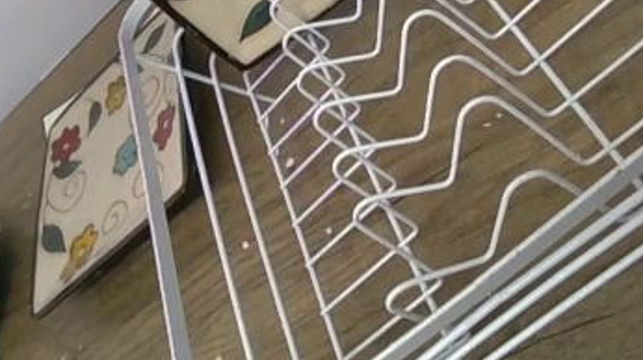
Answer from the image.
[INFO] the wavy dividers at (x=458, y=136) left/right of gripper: Right
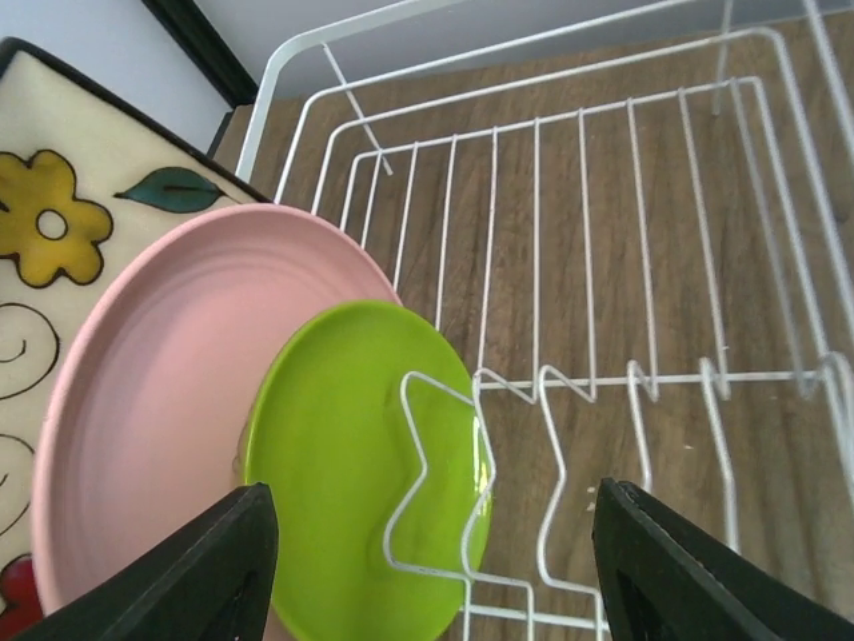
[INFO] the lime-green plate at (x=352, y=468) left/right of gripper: Left
